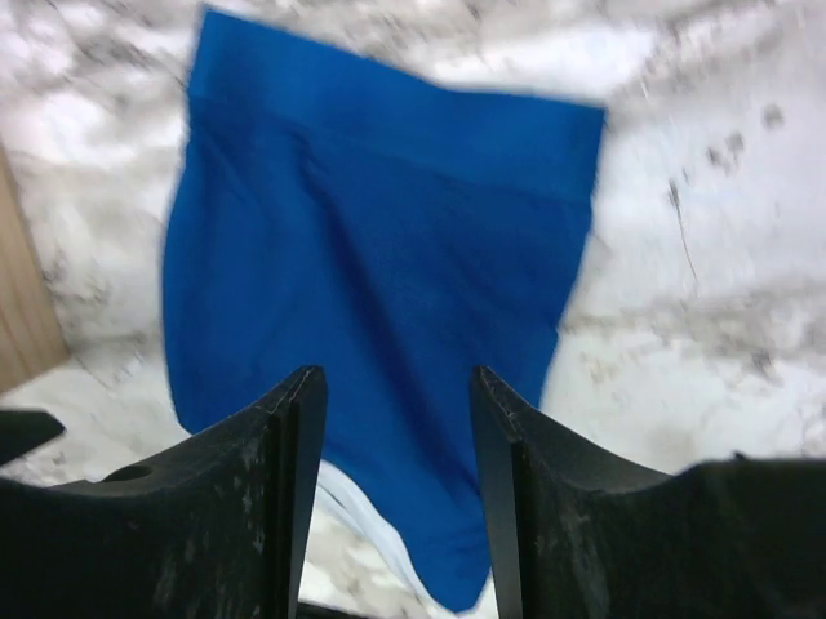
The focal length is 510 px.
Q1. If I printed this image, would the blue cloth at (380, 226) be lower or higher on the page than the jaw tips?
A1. Higher.

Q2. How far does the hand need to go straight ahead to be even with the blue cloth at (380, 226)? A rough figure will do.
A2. Approximately 7 cm.

